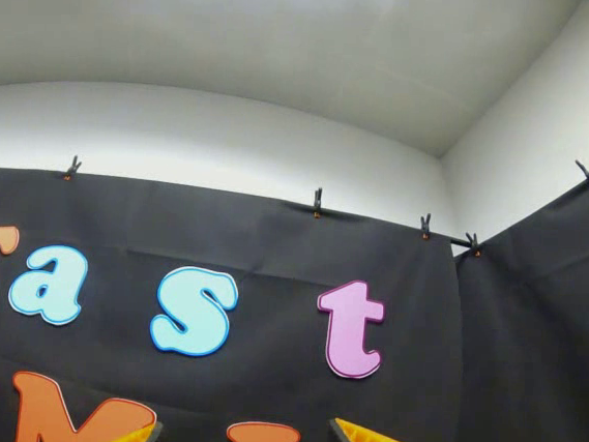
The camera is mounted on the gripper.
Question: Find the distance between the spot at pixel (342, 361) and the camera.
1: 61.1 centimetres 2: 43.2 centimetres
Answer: 1

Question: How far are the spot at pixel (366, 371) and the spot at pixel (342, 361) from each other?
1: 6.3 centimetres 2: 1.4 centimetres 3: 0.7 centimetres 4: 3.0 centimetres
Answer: 1

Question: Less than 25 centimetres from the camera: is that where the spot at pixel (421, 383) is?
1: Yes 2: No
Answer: 2

